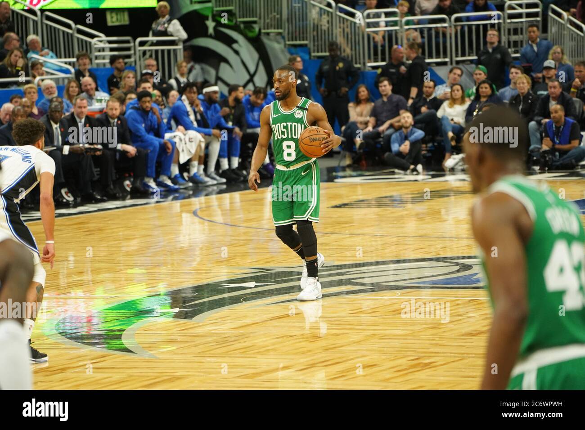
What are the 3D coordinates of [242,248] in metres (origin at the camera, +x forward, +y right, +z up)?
(9.90, -0.53, -0.35)

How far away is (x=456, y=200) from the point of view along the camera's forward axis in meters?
13.2

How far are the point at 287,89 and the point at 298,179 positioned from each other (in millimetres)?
751

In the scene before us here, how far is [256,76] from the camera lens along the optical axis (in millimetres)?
22109

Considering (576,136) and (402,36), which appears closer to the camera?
(576,136)

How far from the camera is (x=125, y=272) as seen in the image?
876cm

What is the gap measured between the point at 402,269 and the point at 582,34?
13.6m

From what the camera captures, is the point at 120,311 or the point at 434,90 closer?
the point at 120,311

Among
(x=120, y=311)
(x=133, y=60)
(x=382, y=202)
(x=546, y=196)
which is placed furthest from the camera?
(x=133, y=60)

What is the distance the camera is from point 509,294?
101 inches

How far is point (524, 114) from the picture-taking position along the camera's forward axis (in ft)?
55.9

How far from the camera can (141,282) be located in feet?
27.1

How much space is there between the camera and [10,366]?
2.30 meters

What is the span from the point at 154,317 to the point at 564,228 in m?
4.67

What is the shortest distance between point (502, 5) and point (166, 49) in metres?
7.88

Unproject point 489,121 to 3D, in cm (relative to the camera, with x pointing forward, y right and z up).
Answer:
(278, 59, 28)

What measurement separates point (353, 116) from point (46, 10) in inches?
309

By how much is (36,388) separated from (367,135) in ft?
46.3

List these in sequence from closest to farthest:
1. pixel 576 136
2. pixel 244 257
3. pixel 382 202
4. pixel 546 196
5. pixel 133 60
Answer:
pixel 546 196 < pixel 244 257 < pixel 382 202 < pixel 576 136 < pixel 133 60

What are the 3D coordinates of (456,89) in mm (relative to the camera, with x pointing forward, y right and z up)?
(17781, 3145, 2410)

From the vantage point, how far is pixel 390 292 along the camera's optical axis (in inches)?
293

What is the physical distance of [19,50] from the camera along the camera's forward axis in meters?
16.1

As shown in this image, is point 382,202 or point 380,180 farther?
point 380,180
